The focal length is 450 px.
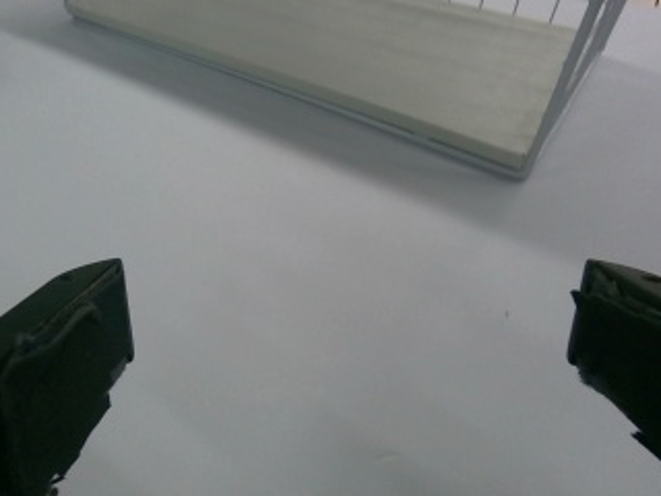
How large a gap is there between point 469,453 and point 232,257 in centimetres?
12.6

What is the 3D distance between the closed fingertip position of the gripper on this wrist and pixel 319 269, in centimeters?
9.1

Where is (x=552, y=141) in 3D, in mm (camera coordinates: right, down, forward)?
(125, -60, 258)

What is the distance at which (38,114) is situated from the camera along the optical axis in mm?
288

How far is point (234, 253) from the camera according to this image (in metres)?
0.211

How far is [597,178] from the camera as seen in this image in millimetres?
239

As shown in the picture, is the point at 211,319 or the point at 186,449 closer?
the point at 186,449

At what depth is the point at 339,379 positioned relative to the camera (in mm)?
171

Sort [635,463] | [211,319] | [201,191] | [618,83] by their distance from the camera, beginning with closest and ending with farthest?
[635,463]
[211,319]
[201,191]
[618,83]

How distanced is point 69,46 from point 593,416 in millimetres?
418

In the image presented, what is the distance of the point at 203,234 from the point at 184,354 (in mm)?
64

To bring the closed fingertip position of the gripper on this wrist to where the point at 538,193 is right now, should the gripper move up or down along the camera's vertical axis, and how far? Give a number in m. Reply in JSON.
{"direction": "up", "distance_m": 0.034}

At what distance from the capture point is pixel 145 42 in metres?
0.343

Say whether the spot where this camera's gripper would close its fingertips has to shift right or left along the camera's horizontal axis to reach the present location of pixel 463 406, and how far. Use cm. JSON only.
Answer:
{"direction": "right", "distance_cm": 4.4}

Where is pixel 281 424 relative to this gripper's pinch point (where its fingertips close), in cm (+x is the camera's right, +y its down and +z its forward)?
(-2.1, 5.7, 4.8)

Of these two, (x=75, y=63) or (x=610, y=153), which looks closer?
(x=610, y=153)

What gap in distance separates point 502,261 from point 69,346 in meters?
0.182

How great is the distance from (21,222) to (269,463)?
181mm

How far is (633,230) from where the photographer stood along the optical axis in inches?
8.47

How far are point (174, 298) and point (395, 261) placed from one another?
0.328 ft

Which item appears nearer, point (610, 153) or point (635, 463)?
point (635, 463)

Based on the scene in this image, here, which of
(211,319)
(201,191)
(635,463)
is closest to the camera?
(635,463)

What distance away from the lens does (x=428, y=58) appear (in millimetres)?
290

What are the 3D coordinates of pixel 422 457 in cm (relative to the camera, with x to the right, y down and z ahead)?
(3.1, 7.1, 15.3)

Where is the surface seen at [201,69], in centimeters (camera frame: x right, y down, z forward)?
(-9.4, -12.9, 31.9)

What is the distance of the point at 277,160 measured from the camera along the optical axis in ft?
0.830

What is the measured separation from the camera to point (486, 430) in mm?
158
